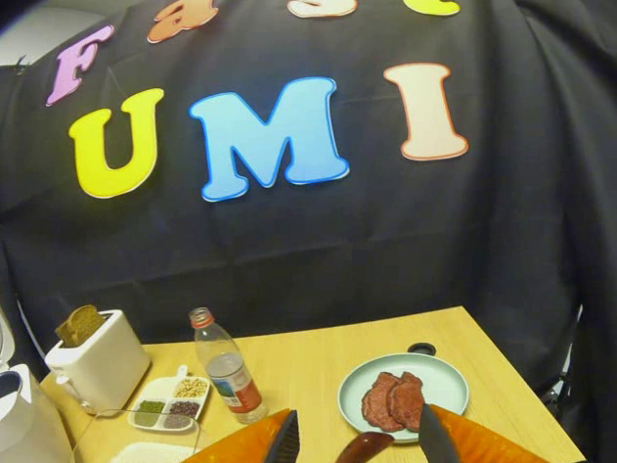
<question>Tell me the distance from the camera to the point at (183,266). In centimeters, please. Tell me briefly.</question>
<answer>That's 76 centimeters.</answer>
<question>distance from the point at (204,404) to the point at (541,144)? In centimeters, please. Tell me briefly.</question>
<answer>98 centimeters</answer>
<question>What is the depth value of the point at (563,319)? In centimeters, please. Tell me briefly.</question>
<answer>The point at (563,319) sits about 62 centimeters away.</answer>
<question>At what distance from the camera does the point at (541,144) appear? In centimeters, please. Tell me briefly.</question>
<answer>60 centimeters, roughly.</answer>
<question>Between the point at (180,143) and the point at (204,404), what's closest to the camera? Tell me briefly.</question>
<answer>the point at (204,404)</answer>
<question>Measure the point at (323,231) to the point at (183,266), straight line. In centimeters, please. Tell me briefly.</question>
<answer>My estimate is 37 centimeters.</answer>
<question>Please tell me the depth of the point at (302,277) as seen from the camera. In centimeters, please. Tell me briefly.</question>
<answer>The camera is 75 centimeters from the point at (302,277).</answer>
